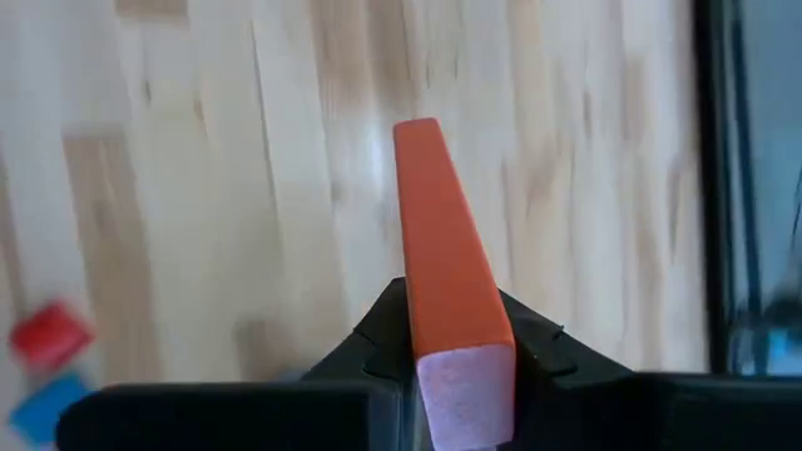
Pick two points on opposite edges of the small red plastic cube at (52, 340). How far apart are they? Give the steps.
Physical size ≈ 3.7 cm
Edges: (33, 315), (68, 361)
Size in the image = √((68 − 33)² + (361 − 315)²) = 58 px
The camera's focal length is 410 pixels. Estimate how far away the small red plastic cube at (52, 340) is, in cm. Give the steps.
Depth = focal length × physical size ÷ size in the image = 410 × 3.7 ÷ 58 = 26.2 cm
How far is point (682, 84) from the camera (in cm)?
43.3
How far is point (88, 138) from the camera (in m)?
0.277
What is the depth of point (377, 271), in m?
0.343
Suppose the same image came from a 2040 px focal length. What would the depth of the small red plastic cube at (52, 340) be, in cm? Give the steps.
Depth = focal length × physical size ÷ size in the image = 2040 × 3.7 ÷ 58 = 130.1 cm
